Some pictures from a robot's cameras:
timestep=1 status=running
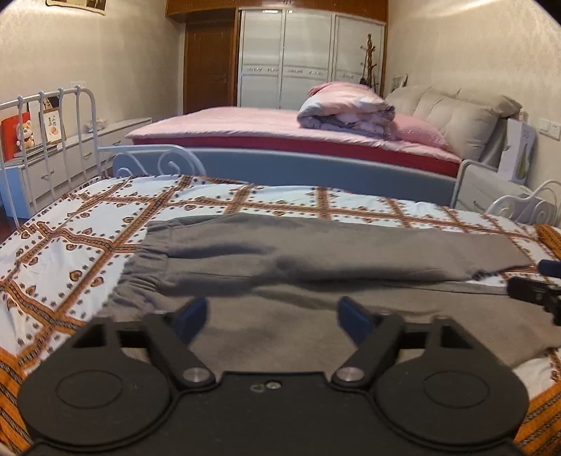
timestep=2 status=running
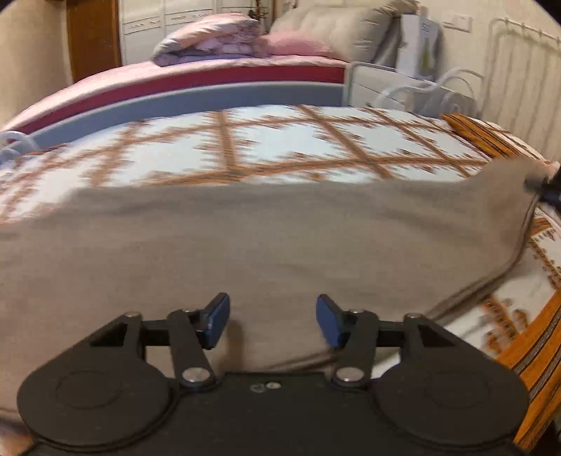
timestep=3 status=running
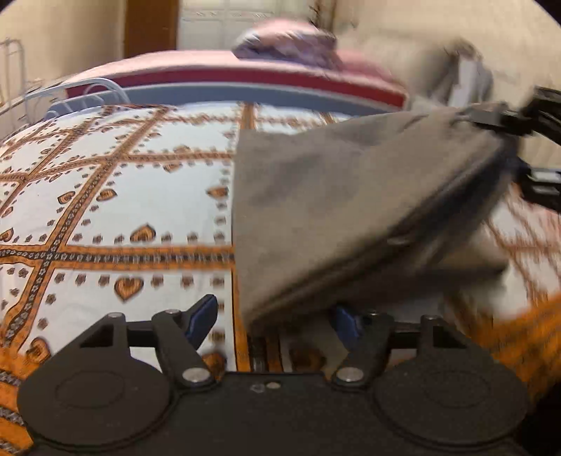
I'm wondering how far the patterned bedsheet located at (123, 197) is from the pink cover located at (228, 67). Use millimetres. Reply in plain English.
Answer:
In the real scene, the pink cover located at (228, 67) and the patterned bedsheet located at (123, 197) are separated by 966 millimetres, point to point.
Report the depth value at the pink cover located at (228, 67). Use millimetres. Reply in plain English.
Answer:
The pink cover located at (228, 67) has a depth from the camera of 941 millimetres.
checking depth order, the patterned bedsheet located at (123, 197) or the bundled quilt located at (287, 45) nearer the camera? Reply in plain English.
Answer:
In this photo, of the patterned bedsheet located at (123, 197) and the bundled quilt located at (287, 45), the one closer to the camera is the patterned bedsheet.
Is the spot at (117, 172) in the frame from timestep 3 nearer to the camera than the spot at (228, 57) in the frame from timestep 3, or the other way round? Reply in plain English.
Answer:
Of the spot at (117, 172) in the frame from timestep 3 and the spot at (228, 57) in the frame from timestep 3, the one nearer the lens is the spot at (117, 172) in the frame from timestep 3.
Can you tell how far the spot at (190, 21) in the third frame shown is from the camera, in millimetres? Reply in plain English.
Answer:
Along the camera's viewing axis, the spot at (190, 21) in the third frame shown is 2489 millimetres out.
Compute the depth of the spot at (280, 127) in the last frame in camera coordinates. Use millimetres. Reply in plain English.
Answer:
The distance from the camera to the spot at (280, 127) in the last frame is 481 millimetres.
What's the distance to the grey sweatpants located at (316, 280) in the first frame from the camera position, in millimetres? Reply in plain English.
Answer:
The distance between the lens and the grey sweatpants located at (316, 280) in the first frame is 352 millimetres.
